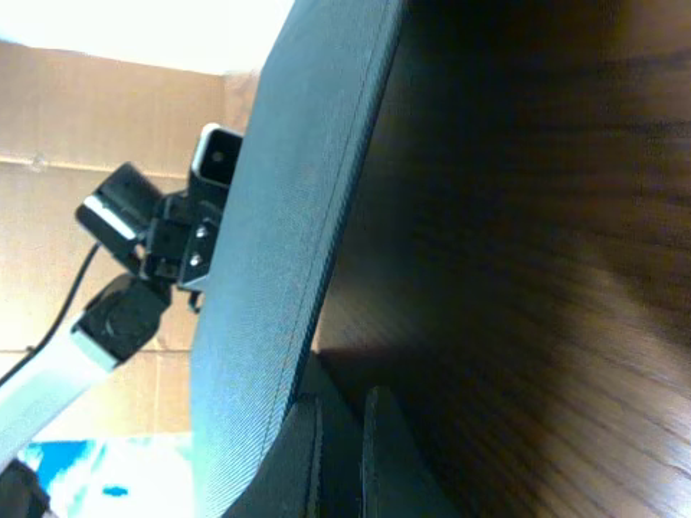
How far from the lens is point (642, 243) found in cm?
8.9

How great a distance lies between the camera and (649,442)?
89 millimetres

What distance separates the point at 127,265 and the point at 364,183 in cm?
28.5

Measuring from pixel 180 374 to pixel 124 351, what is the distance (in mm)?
699

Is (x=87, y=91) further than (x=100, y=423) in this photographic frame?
No

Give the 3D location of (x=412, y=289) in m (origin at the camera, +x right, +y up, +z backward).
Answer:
(0.025, -0.012, -0.177)

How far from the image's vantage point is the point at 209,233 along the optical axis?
33.7 cm

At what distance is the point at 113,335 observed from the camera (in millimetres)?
407

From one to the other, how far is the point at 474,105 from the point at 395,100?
0.182ft

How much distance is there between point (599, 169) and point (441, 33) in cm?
8.0

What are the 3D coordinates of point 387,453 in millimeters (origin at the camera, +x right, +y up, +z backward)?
(6, -29, -70)

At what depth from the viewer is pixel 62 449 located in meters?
1.045

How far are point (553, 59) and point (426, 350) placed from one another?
0.329 ft

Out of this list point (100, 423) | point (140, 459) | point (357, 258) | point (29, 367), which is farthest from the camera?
point (140, 459)

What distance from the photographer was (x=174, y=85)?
920 millimetres

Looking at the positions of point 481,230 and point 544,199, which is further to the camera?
point 481,230

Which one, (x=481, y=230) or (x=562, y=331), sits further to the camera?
(x=481, y=230)

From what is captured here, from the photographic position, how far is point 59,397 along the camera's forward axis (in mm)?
407

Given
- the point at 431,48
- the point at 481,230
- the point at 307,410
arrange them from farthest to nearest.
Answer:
the point at 431,48, the point at 481,230, the point at 307,410

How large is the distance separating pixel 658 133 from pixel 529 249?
0.039 metres

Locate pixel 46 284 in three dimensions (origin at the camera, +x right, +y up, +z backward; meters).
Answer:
(-0.609, -0.051, -0.911)

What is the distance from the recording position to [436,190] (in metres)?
0.158

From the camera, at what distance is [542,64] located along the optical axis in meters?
0.111
